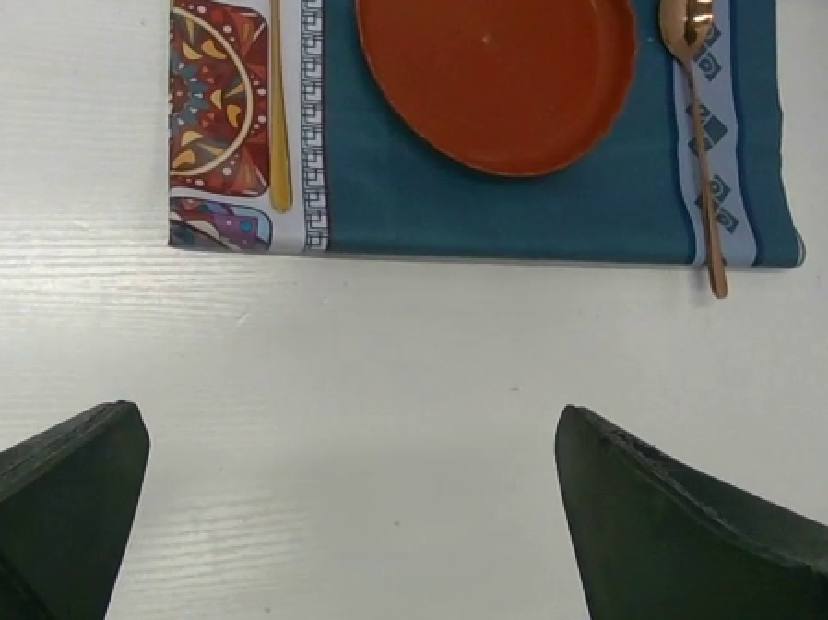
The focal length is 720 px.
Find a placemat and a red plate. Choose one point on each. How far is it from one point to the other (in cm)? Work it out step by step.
Placemat: pixel (375, 190), depth ≈ 40.2 cm
Red plate: pixel (495, 8), depth ≈ 43.1 cm
Difference in the image plane ≈ 13.7 cm
Depth difference = 43.1 - 40.2 = 2.9 cm
Straight-line distance = √(difference in the image plane² + depth difference²) = √(13.7² + 2.9²) = 14.0 cm
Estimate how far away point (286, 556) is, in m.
0.392
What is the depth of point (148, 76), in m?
0.382
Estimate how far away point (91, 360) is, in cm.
36.9
